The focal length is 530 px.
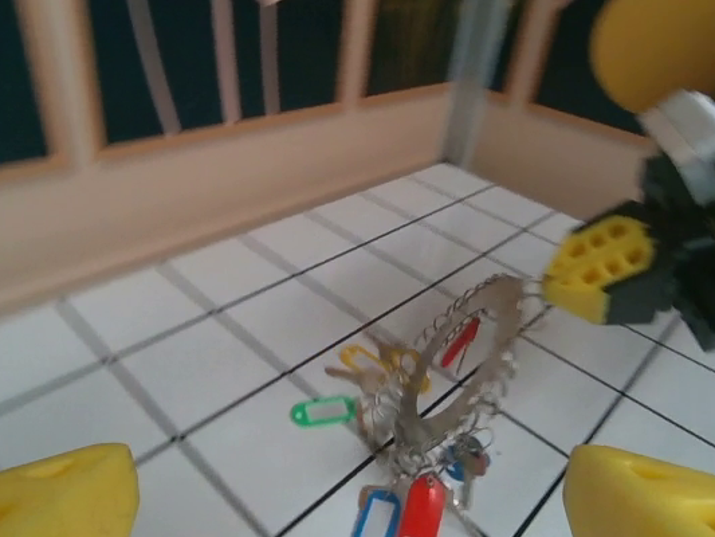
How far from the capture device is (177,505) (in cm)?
31.9

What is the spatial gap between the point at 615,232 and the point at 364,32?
0.466 m

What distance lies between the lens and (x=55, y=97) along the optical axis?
17.08 inches

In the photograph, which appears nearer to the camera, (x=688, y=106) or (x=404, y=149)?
(x=688, y=106)

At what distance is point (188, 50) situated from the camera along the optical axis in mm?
502

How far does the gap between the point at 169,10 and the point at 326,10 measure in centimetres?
19.7

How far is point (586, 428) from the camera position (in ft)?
1.351

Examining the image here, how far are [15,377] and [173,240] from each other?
0.231m

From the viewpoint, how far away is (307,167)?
0.694 m

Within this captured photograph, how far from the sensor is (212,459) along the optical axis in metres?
0.349

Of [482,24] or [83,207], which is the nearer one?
[83,207]

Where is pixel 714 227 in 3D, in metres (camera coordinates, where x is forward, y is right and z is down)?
(0.285, 0.189, -0.022)

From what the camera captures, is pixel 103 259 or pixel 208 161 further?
pixel 208 161

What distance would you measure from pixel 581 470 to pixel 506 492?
29.8cm

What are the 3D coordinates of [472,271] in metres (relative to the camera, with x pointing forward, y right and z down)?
(0.588, 0.127, 0.004)

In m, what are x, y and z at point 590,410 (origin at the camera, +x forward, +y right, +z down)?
(0.429, 0.188, 0.114)

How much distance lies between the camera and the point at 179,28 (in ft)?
1.597

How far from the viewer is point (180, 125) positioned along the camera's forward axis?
530mm

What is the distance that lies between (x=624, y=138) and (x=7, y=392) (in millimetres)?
768

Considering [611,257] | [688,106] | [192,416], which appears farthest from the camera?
[192,416]

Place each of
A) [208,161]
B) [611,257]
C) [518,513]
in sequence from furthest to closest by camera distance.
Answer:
1. [208,161]
2. [518,513]
3. [611,257]

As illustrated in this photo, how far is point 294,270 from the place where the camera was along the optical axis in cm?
55.0

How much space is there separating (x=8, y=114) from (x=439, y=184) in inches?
21.28
